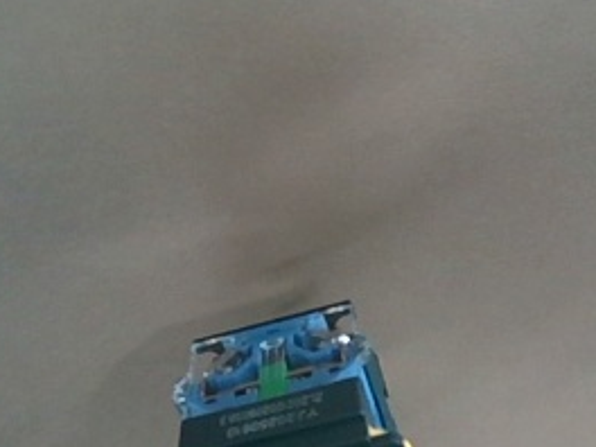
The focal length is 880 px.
Input: I need to know: is the point at (364, 400) over 30 centimeters from the camera? Answer in JSON.
Output: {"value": false}
Input: Distance from camera to the point at (143, 129): does it exceed 20 centimeters? Answer in JSON.
Output: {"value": false}
Input: distance camera the point at (1, 430)
(in cm) Answer in JSON.
Output: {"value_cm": 19.7}
Input: How far is the point at (314, 111) from where the picture was taken in cm? Answer in JSON.
Output: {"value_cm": 17.2}
Input: Tell me how far into the scene the point at (348, 269) sits, measured from the camera. (in cm) Answer in JSON.
Output: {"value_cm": 18.7}
Input: For this image, determine the depth of the point at (540, 62). (in cm) Answer in JSON.
Output: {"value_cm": 17.2}
Input: Depth estimate for the point at (251, 93), please. (in cm) Answer in JSON.
Output: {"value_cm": 17.0}
Input: Checking: how far is the point at (251, 93) from the point at (1, 430) in cm? Answer in JSON.
Output: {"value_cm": 9.5}
